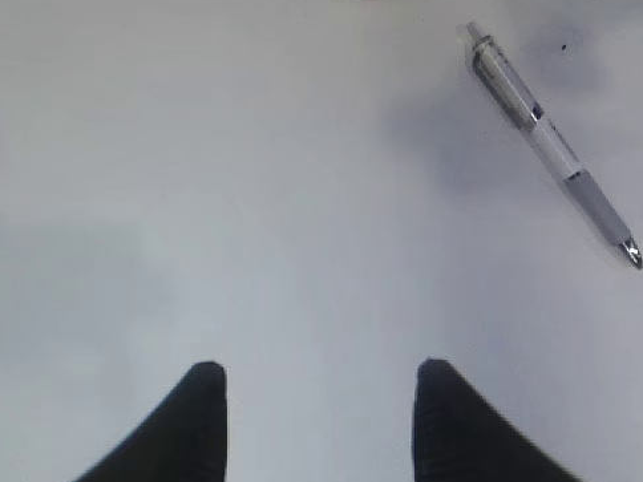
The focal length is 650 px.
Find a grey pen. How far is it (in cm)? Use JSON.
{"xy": [553, 144], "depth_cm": 32.6}
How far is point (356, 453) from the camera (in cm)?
32.3
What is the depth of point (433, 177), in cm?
33.7
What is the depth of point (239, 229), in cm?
34.1
